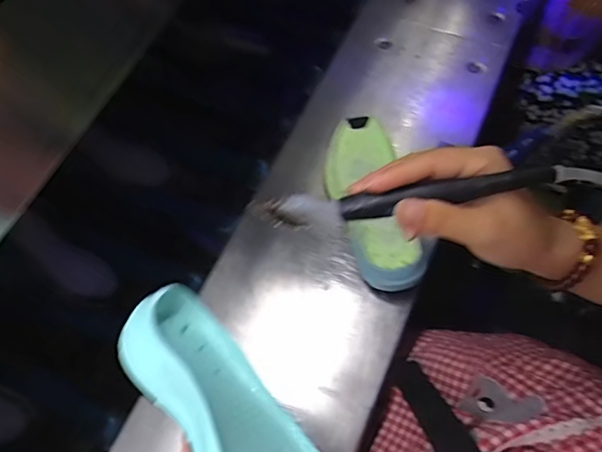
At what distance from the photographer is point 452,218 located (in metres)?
0.284

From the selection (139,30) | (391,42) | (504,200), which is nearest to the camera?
(504,200)

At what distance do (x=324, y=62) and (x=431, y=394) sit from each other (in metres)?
0.555

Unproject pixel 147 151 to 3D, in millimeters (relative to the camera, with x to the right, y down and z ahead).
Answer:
(-217, -105, 711)

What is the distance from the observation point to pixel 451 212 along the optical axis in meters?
0.284

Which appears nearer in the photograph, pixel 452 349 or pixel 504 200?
pixel 504 200

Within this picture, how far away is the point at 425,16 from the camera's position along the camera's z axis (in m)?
0.789

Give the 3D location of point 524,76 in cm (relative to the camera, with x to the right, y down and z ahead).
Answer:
(40.4, -27.1, 90.7)

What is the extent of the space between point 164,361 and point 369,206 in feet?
0.509

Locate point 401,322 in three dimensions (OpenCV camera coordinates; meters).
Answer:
(0.114, 0.109, 0.567)

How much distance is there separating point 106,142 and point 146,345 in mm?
454

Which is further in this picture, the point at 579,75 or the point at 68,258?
the point at 579,75

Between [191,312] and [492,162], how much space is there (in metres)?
0.222

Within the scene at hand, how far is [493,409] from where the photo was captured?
1.535ft

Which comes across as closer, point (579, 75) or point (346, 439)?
point (346, 439)

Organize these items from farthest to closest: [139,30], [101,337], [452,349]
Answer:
1. [139,30]
2. [101,337]
3. [452,349]

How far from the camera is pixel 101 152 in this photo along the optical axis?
68.0 centimetres

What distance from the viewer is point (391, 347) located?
55.9 centimetres

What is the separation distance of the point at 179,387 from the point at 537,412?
0.309m

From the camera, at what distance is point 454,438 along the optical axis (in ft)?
1.395

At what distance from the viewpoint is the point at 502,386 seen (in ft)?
1.562

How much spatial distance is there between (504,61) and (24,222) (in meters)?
0.720

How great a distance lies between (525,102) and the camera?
92.3cm
